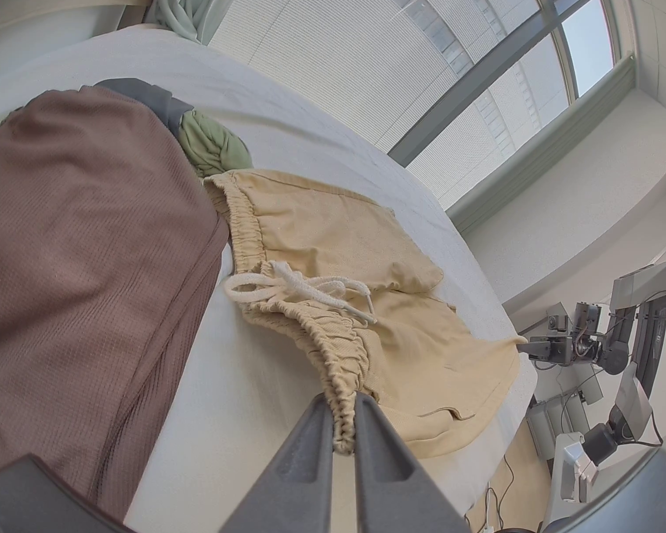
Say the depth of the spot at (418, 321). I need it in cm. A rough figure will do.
34 centimetres
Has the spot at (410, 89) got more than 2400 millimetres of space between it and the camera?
no
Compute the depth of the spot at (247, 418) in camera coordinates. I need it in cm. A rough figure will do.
14 centimetres
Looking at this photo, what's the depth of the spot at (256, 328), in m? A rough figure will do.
0.19 metres
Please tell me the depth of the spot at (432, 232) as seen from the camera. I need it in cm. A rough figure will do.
79 centimetres
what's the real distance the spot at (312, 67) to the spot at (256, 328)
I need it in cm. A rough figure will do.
133 centimetres
